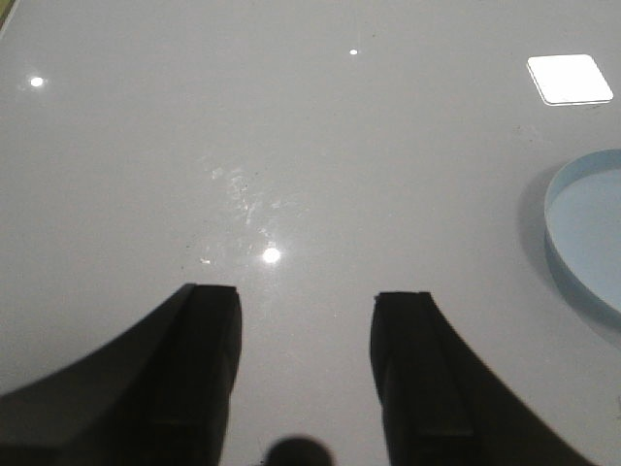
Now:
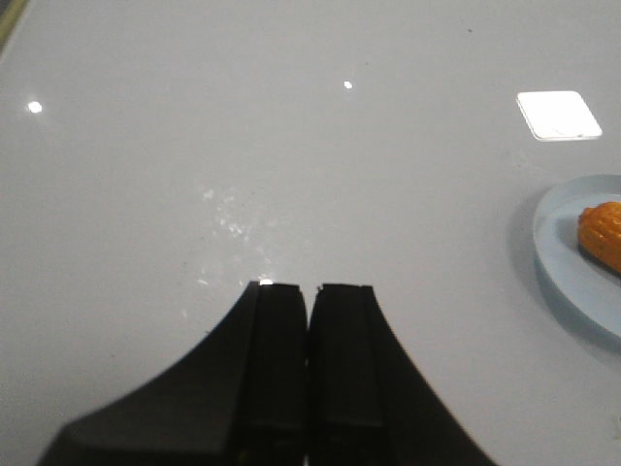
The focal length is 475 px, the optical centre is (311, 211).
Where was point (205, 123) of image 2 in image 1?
[205, 99]
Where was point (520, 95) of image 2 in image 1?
[531, 61]
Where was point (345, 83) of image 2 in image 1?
[350, 53]
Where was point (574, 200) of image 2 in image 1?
[588, 176]
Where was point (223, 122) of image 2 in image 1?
[224, 98]
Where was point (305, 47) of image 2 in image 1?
[307, 15]
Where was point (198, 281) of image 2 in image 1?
[201, 263]
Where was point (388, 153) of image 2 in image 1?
[395, 129]
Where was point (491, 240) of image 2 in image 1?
[501, 219]
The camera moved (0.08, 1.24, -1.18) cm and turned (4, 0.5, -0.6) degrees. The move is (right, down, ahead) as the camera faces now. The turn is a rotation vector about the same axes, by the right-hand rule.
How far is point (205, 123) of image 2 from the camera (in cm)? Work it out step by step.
In image 1: (205, 99)
Lens distortion: small
Corrected for the turn = (205, 99) rotated by (-4, -0.5, 0.6) degrees = (203, 132)
Disparity in y = 132 − 123 = 9 px, too small to triangulate
Estimated depth ≈ 54.1 cm
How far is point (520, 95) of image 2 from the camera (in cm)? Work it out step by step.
In image 1: (531, 61)
Lens distortion: small
Corrected for the turn = (531, 61) rotated by (-4, -0.5, 0.6) degrees = (523, 99)
Disparity in y = 99 − 95 = 4 px, too small to triangulate
Estimated depth ≈ 57.1 cm
